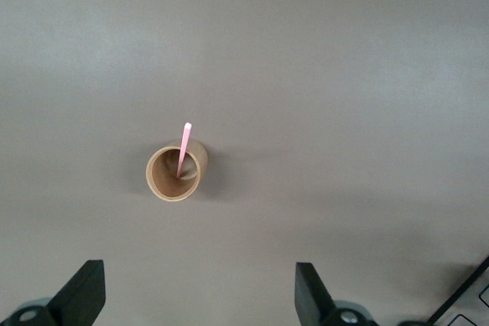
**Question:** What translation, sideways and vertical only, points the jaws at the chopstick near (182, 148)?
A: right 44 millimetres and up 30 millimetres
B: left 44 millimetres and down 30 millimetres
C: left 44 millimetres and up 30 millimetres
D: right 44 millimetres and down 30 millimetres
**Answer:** C

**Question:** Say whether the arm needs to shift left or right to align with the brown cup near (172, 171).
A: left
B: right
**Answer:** A

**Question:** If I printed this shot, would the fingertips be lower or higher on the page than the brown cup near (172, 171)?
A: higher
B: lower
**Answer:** B

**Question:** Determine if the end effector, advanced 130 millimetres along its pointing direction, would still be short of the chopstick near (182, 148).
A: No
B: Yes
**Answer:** B

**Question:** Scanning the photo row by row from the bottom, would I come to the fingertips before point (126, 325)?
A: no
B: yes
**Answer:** A

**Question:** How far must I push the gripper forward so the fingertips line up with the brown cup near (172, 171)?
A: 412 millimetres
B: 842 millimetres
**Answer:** A

